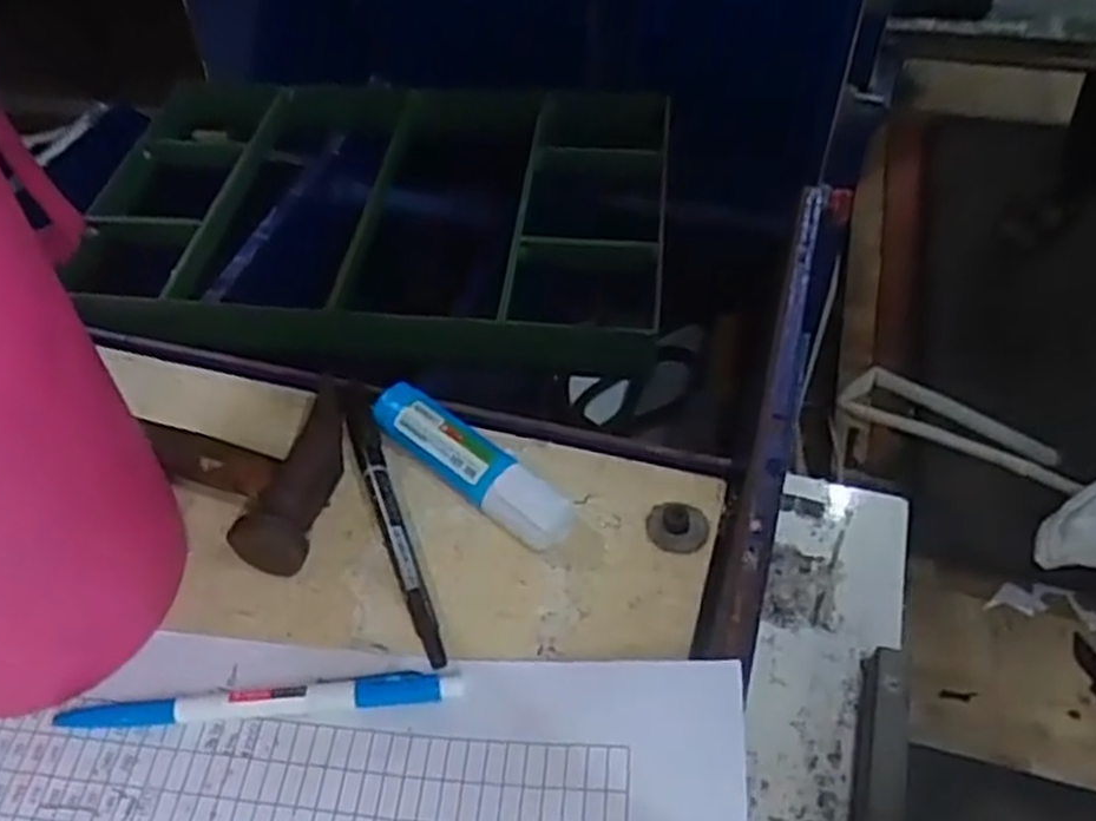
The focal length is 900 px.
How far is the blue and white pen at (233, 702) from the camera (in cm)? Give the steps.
Edge pixels: (52, 720), (462, 684)
Real size parallel to the image plane ≈ 14.2 cm
Size in the image = sqrt((462 - 52)^2 + (720 - 684)^2) = 412 px
Distance from the camera = focal length * real size / size in the image = 900 * 14.2 / 412 = 31.0 cm
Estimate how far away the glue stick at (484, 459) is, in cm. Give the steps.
Edge pixels: (382, 392), (566, 538)
Real size parallel to the image plane ≈ 9.5 cm
Size in the image = sqrt((566 - 382)^2 + (538 - 392)^2) = 235 px
Distance from the camera = focal length * real size / size in the image = 900 * 9.5 / 235 = 36.4 cm
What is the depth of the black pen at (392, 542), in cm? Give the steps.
Edge pixels: (349, 385), (437, 669)
Real size parallel to the image plane ≈ 11.9 cm
Size in the image = sqrt((437 - 349)^2 + (669 - 385)^2) = 297 px
Distance from the camera = focal length * real size / size in the image = 900 * 11.9 / 297 = 36.1 cm
